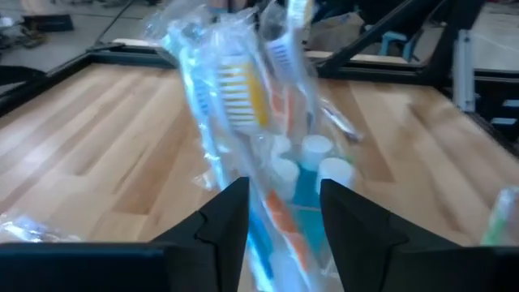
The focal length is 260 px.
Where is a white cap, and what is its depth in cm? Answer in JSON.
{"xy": [336, 169], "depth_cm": 17.2}
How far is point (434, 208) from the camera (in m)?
0.275
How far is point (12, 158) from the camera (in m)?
0.306
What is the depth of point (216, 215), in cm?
7.2
